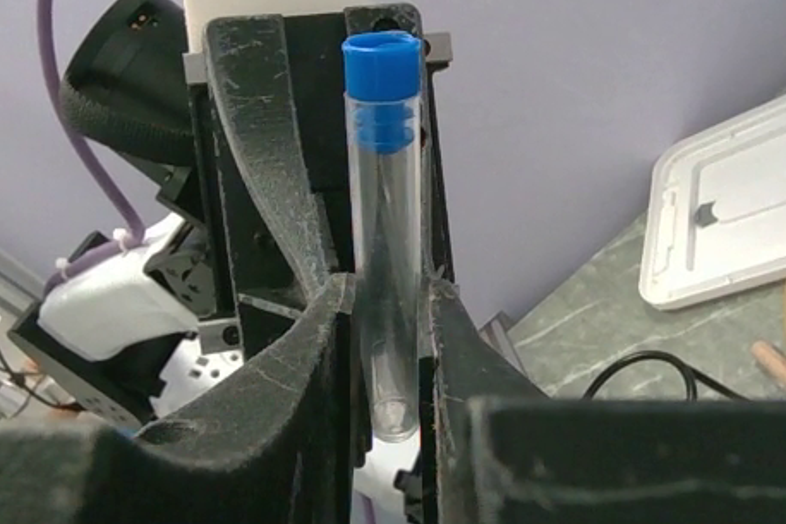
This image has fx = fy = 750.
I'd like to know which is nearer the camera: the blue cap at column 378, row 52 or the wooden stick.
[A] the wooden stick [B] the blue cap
B
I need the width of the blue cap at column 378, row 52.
0.013m
